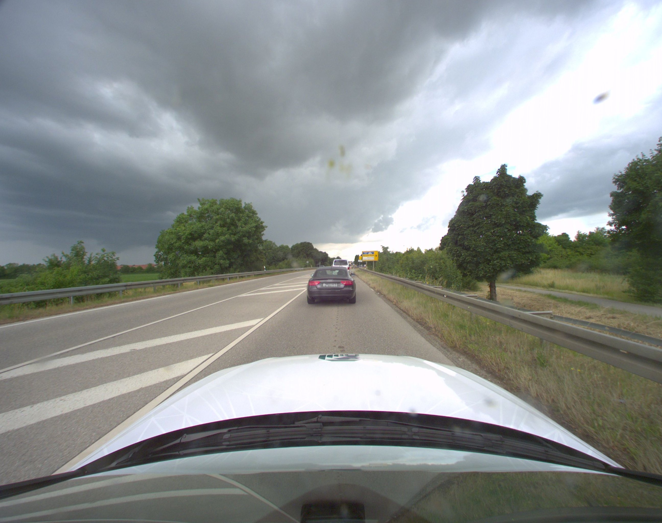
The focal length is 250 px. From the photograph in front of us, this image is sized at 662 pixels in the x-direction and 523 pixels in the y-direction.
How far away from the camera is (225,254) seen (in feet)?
91.2

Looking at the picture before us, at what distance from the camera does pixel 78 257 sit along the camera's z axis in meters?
11.9

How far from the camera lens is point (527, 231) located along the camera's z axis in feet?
45.5

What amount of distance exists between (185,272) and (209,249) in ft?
10.4

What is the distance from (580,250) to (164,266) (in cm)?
7716

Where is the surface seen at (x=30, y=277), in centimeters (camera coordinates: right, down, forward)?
(-1177, 66, 956)

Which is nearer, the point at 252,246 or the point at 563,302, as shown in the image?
the point at 563,302

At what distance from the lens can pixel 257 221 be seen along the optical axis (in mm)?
29975

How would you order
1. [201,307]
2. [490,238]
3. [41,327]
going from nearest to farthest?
[41,327]
[201,307]
[490,238]

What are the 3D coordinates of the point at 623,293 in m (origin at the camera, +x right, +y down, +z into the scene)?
(21.22, 2.42, 18.24)

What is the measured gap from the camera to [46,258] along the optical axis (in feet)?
40.0

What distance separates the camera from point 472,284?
30026 millimetres

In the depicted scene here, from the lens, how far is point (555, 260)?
4876 centimetres

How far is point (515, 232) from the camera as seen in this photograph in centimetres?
1390

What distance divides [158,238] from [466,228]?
32236mm

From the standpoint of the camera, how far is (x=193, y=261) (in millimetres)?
25160

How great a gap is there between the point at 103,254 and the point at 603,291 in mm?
36290

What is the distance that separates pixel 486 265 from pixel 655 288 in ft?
30.7

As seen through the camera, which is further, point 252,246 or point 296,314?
point 252,246

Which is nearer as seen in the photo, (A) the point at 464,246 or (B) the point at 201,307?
(B) the point at 201,307

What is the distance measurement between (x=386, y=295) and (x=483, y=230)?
8.41 metres

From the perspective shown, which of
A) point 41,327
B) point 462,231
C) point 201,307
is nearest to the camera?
point 41,327

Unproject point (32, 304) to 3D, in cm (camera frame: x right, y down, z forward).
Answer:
(-1123, 163, 919)
